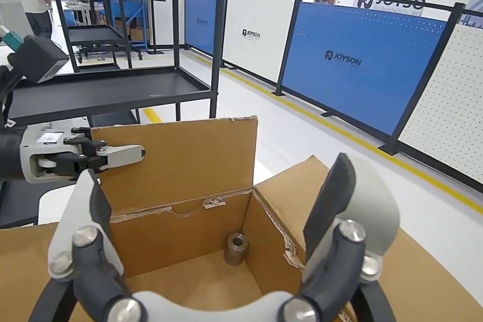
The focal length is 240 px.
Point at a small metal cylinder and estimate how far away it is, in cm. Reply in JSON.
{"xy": [237, 243], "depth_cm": 43.7}
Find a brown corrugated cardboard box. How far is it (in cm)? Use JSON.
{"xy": [170, 248], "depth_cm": 40.2}
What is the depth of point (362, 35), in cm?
203.9
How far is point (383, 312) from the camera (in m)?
0.07
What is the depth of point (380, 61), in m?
1.98
